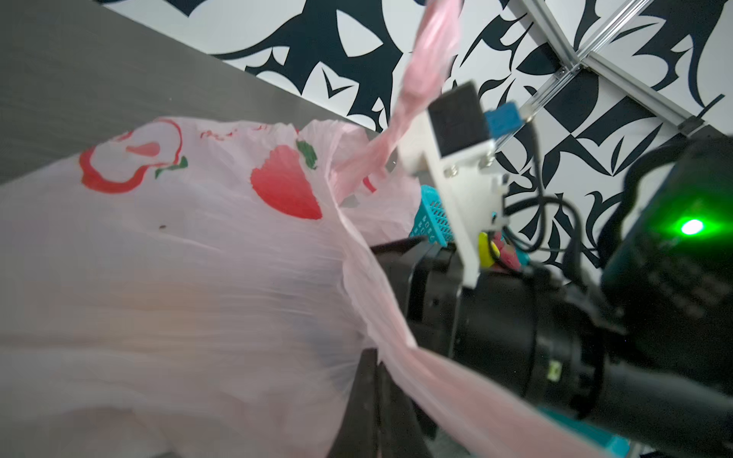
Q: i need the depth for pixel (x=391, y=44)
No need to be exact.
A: Close to 58 cm.
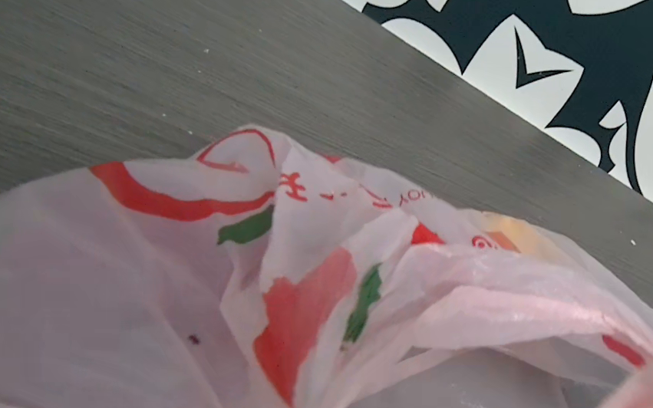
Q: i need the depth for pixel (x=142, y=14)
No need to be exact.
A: Close to 38 cm.
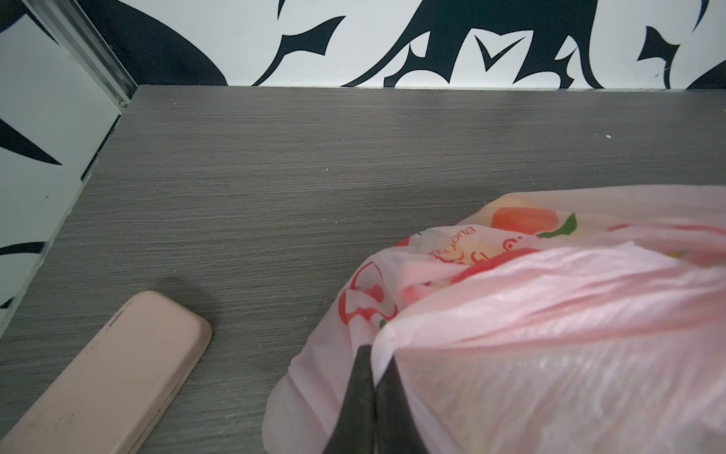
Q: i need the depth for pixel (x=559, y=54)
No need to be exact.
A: Close to 44 cm.
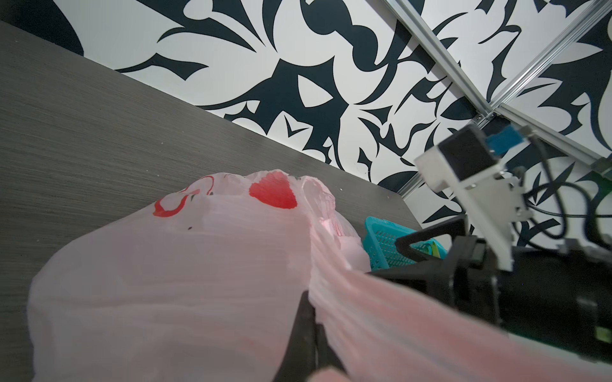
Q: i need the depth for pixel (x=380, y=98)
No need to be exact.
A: Close to 65 cm.
